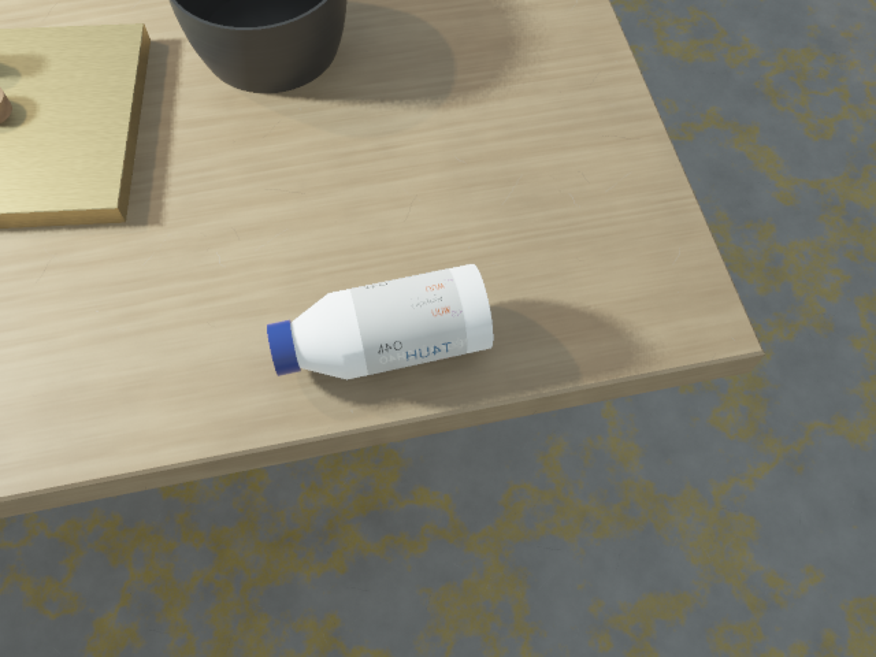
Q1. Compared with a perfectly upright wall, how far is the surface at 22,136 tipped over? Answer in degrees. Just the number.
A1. 90

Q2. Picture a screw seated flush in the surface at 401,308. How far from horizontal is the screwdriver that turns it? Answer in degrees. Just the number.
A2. 81

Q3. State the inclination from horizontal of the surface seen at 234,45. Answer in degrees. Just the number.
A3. 87

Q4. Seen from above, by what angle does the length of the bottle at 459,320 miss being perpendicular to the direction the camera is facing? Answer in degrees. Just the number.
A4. 14

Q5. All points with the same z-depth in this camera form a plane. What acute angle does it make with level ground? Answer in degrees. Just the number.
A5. 28

